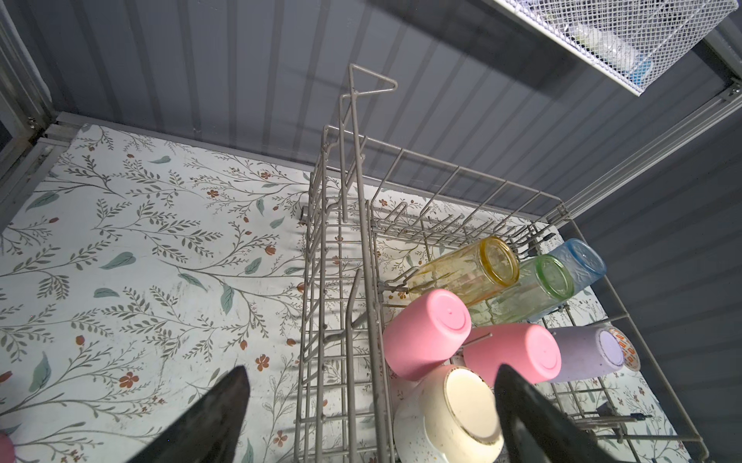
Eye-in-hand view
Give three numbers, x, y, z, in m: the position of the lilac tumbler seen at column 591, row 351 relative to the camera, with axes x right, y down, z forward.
(0.309, 0.157, 0.364)
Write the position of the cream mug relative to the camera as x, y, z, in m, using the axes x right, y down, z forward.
(0.070, 0.166, 0.242)
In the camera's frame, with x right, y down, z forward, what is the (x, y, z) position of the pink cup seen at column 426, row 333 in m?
(0.060, 0.104, 0.284)
